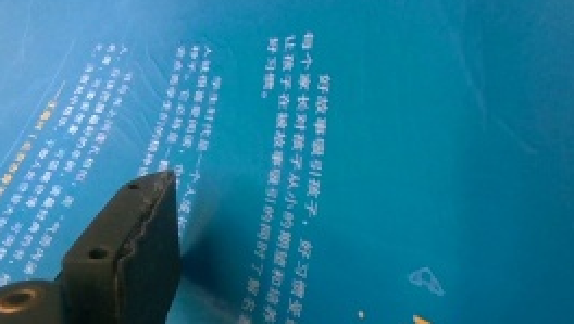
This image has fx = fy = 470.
Point (155, 101) — depth?
A) 140 millimeters
B) 69 millimeters

A)

Point (292, 322) — depth?
A) 48 millimeters
B) 86 millimeters
C) 278 millimeters
D) 155 millimeters

B)

Point (179, 94) — depth?
A) 90 millimeters
B) 132 millimeters

B)

Point (322, 320) — depth?
A) 154 millimeters
B) 80 millimeters

B)

